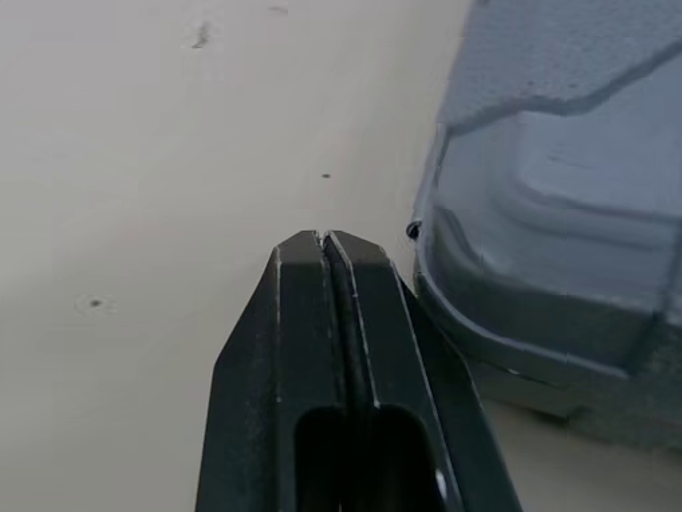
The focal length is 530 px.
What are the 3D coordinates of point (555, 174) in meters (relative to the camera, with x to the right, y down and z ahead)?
(0.026, -0.010, 0.064)

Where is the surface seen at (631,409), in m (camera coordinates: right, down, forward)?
(0.038, 0.020, 0.069)

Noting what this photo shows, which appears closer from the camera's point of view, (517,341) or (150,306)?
(517,341)

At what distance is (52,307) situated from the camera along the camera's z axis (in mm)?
109

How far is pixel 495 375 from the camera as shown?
0.07 m

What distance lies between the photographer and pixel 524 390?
0.07m

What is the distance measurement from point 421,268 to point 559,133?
2.4 cm

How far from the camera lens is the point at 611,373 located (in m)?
0.06

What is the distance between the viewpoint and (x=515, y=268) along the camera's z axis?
62 mm

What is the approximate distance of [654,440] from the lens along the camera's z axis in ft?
0.24

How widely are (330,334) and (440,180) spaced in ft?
0.09

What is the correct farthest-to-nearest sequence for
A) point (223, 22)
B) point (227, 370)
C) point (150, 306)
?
1. point (223, 22)
2. point (150, 306)
3. point (227, 370)

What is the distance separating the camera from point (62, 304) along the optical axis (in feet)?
0.36

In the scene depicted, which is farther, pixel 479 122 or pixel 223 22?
pixel 223 22

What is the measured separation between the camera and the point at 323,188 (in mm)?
119

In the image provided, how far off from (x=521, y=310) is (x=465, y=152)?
0.02 metres

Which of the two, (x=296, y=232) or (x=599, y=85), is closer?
(x=599, y=85)

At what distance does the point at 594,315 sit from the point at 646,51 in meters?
0.04

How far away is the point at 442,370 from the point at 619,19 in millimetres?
56

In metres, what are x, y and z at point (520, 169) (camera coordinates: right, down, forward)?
(0.022, -0.010, 0.065)

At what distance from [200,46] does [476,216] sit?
0.425 feet

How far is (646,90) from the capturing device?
2.73 inches

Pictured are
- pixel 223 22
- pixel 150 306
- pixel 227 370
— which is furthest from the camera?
pixel 223 22
